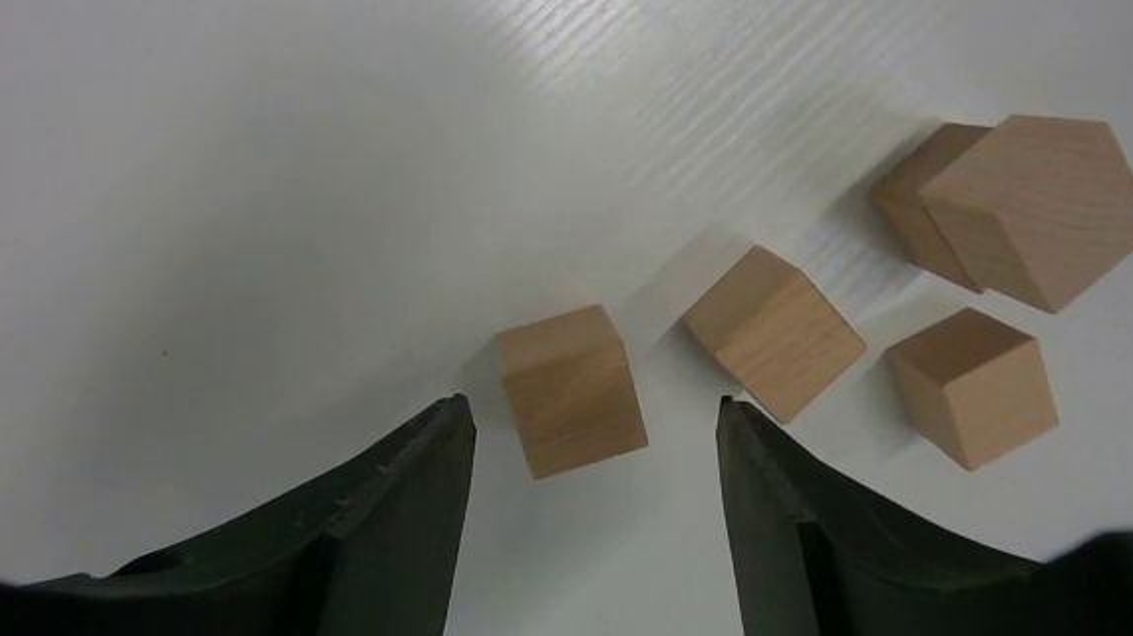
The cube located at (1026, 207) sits 15.7 cm from the camera.
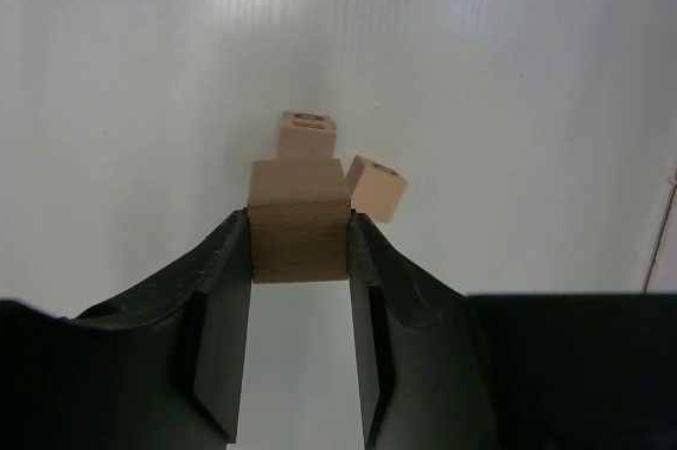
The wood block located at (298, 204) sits 13.4 cm from the camera.
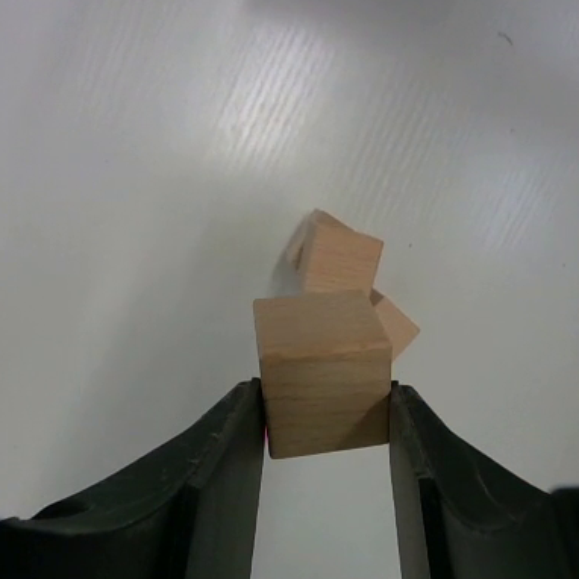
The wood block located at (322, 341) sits 13.6 cm from the camera.
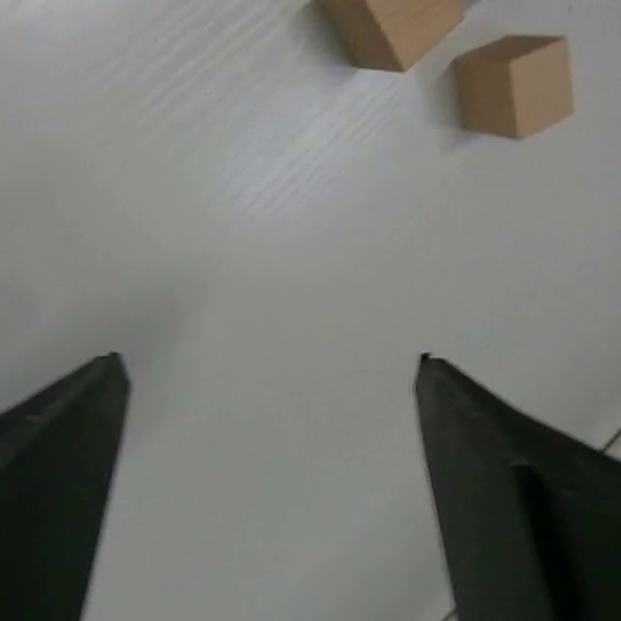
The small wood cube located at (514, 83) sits 24.3 cm from the camera.
